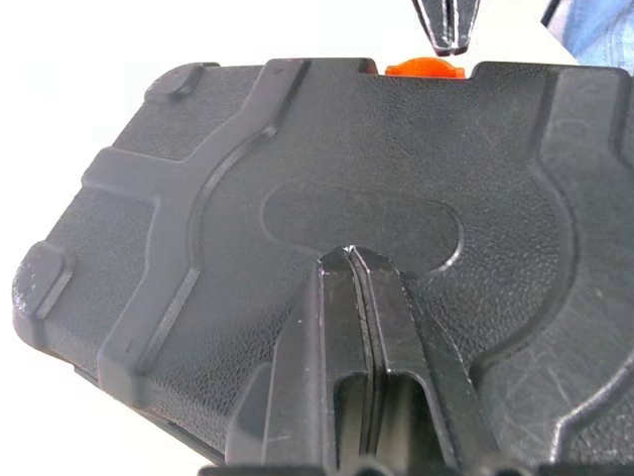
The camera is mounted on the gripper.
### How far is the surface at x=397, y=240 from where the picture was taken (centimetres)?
11.1 centimetres.

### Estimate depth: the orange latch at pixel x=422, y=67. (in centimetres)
13.3 centimetres.

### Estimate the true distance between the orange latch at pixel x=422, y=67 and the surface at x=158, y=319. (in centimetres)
11.7 centimetres.

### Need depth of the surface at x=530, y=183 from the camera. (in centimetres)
11.0 centimetres.

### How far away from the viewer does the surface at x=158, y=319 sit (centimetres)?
11.9 centimetres.

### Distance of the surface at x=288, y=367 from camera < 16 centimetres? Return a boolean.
True

